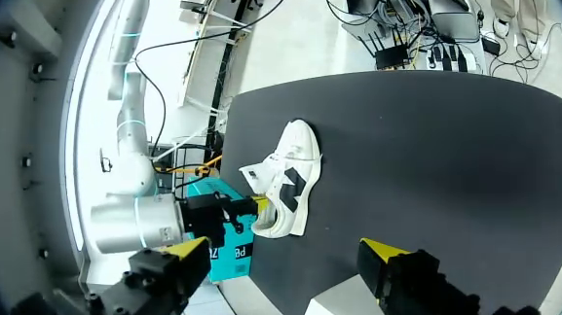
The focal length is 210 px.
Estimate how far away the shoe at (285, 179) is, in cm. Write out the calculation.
Physical size: about 15.5 cm
Edge pixels: (251, 187), (319, 173)
Size in pixels = sqrt((319 - 251)^2 + (187 - 173)^2) = 69 px
Depth = focal length * physical size / size in pixels = 210 * 15.5 / 69 = 47.2 cm
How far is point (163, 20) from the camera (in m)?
2.299
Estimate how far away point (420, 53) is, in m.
0.763
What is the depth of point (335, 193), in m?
0.425
